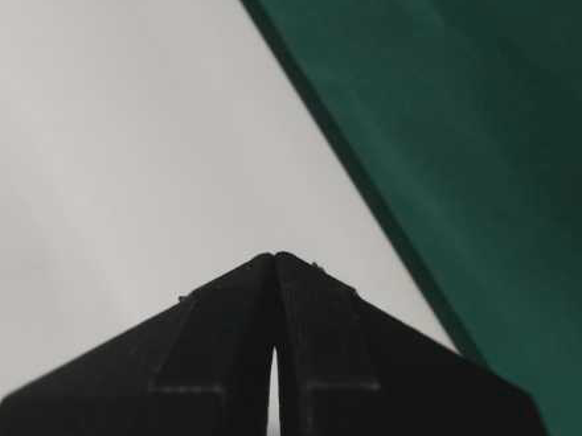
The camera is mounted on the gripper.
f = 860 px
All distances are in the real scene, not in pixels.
Next, the distance between point (107, 254) and point (40, 323). Roughly is fine. Tell me briefly.
37mm
Point (191, 320) — depth? Roughly is fine. Tell me briefly.
The camera is 109mm from point (191, 320).
Looking at this photo, what's the depth of point (208, 90)? Roughly is fine. Tell me briefly.
Roughly 363mm from the viewpoint.
How far is point (154, 65) from me, looking through this camera? Roughly is fine. Tell me briefly.
368mm.
how far apart point (328, 168) and point (154, 65)
Roughly is fine. Tell me briefly.
About 88mm.
